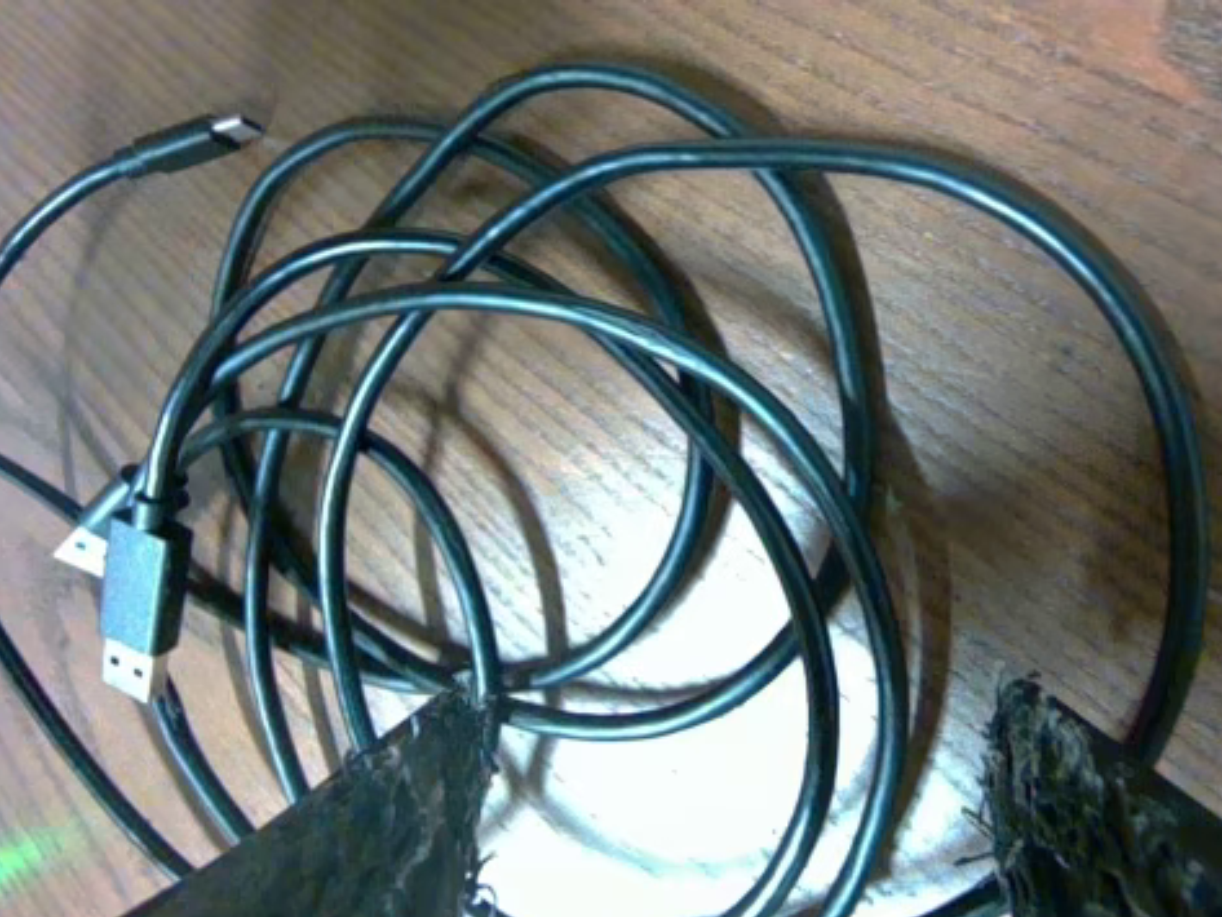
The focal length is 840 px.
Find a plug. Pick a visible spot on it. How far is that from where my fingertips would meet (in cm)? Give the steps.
Where the fingertips would meet: at (716, 769), depth ≈ 9.5 cm
Plug: at (148, 554), depth ≈ 14.5 cm
Forward = object depth − fingertip depth = 14.5 − 9.5 = 5.0 cm
Right of the fingertips ≈ -10.0 cm
Down from the fingertips ≈ -1.9 cm
Straight-line distance = √(forward² + right² + down²) = √(5.0² + (-10.0)² + (-1.9)²) = 11.3 cm
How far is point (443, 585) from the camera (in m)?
0.165
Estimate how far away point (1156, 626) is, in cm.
11.4
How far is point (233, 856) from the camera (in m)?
0.060
